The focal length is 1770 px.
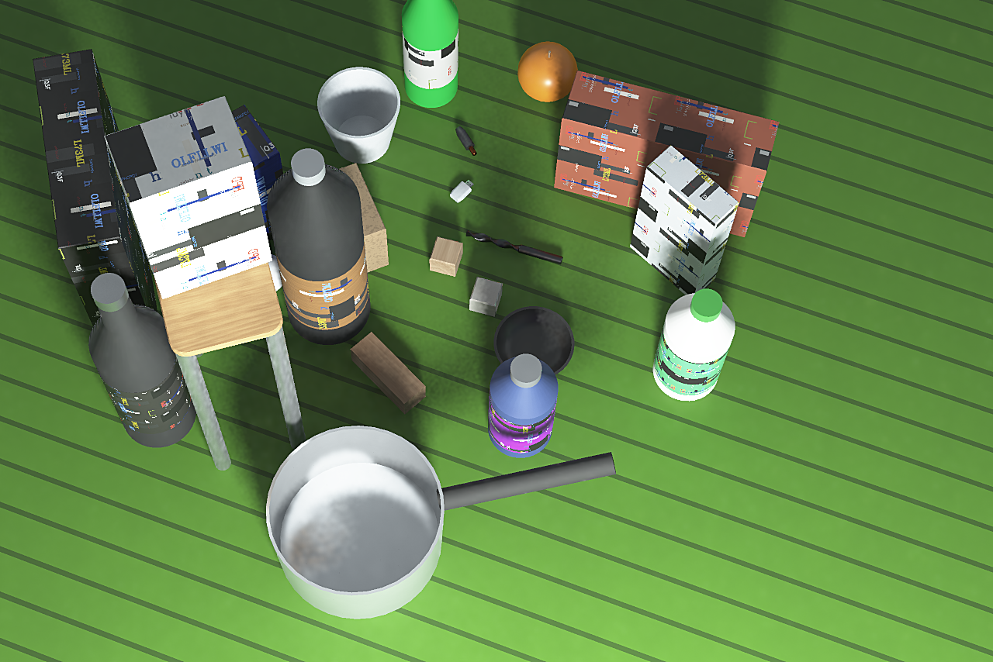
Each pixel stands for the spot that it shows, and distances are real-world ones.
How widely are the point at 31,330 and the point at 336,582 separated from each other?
427 mm

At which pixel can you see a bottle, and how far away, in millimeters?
[139, 367], 1634 millimeters

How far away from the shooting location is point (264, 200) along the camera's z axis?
1829 millimetres

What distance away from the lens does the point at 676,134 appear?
180.5cm

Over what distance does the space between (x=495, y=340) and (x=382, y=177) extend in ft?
0.782

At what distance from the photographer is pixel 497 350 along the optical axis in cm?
184.3

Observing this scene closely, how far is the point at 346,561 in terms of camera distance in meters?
1.762

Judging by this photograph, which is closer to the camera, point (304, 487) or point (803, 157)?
point (304, 487)

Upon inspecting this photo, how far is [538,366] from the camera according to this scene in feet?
5.531

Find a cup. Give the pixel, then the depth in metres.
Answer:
[359, 112], 1.967 metres

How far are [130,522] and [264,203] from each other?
1.161ft

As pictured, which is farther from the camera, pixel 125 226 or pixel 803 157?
pixel 803 157

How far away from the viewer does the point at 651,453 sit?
5.975 feet

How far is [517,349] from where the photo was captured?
1.860 meters

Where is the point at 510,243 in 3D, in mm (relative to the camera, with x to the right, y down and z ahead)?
(15, -94, 1905)

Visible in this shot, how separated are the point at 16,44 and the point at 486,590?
2.711 ft

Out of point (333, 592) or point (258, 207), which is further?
point (333, 592)

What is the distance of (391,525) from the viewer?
70.03 inches

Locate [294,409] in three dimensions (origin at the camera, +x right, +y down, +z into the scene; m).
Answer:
(-0.195, 0.076, 1.711)
